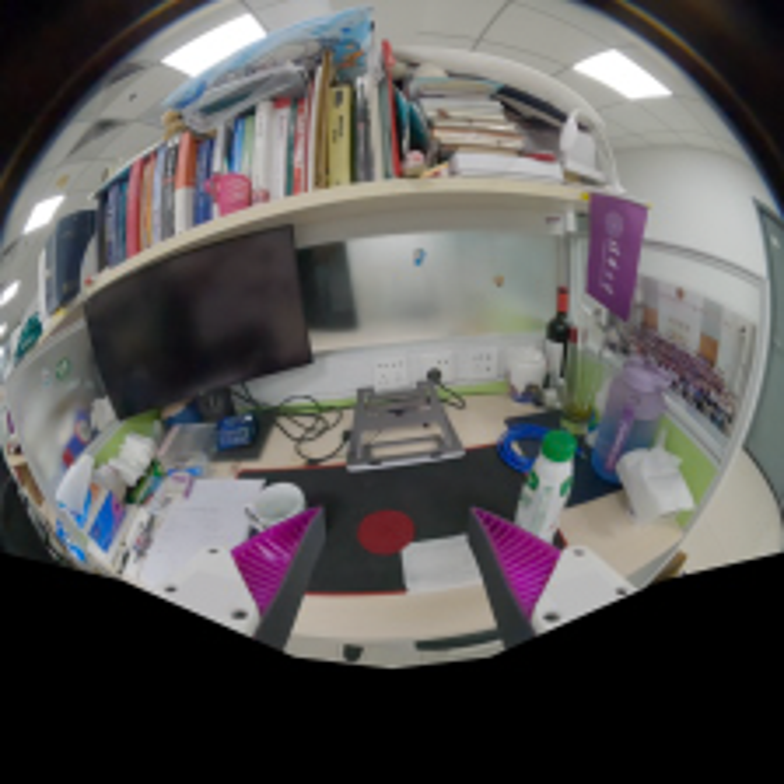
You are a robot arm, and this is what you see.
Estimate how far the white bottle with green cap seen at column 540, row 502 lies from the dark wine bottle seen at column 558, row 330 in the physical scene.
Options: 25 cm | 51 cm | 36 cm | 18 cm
51 cm
